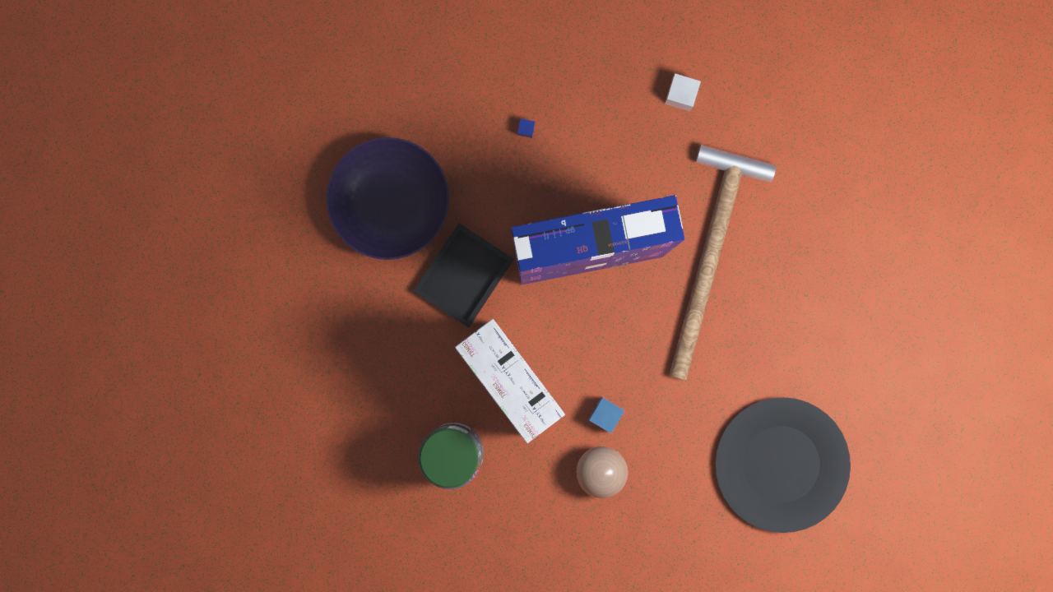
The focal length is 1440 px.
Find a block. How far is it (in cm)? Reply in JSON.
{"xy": [606, 414], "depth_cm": 200.2}
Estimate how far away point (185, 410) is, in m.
2.041
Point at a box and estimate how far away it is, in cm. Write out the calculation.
Position in the image: (597, 239)
Edge pixels: (515, 256), (681, 223)
Size in the image = sqrt((681 - 515)**2 + (256 - 223)**2) = 169 px
Real size ~ 20.5 cm
Distance = focal length * real size / size in the image = 1440 * 20.5 / 169 = 174.7 cm
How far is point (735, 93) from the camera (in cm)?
206.0
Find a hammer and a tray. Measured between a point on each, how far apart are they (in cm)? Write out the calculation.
Hammer: pixel (714, 243), depth ~ 202.5 cm
Tray: pixel (463, 275), depth ~ 204.6 cm
Gap in the image plane ~ 35.6 cm
Depth gap = 204.6 - 202.5 = 2.1 cm
Straight-line distance = sqrt(gap in the image plane**2 + depth gap**2) = sqrt(35.6**2 + 2.1**2) = 35.7 cm
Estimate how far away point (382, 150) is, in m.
2.037
